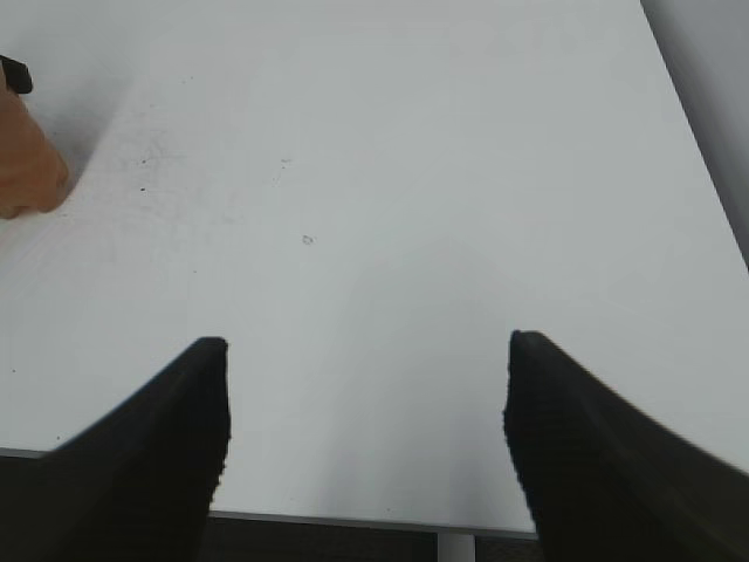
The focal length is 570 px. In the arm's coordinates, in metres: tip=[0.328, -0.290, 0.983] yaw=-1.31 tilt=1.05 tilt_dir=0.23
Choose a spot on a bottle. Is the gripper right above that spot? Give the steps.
Bottle: at (26, 164)
Spot straight below the gripper: (337, 554)
Error right in the picture ≈ -0.213 m
Error up in the picture ≈ 0.230 m
Picture right, in the arm's axes = (cos(yaw), sin(yaw)) = (cos(-1.31), sin(-1.31)) = (0.258, -0.966)
Picture up, in the arm's axes = (-sin(yaw), cos(yaw)) = (0.966, 0.258)
Move = error right × picture right + error up × picture up = -0.213 × (0.258, -0.966) + 0.230 × (0.966, 0.258) = (0.167, 0.265) m
New position = tip + move = (0.328, -0.290) + (0.167, 0.265) = (0.495, -0.025) m
Distance to move = √(0.167² + 0.265²) = 0.313 m
Lined up (within 0.02 m)? 0.313 ≥ 0.02, so no
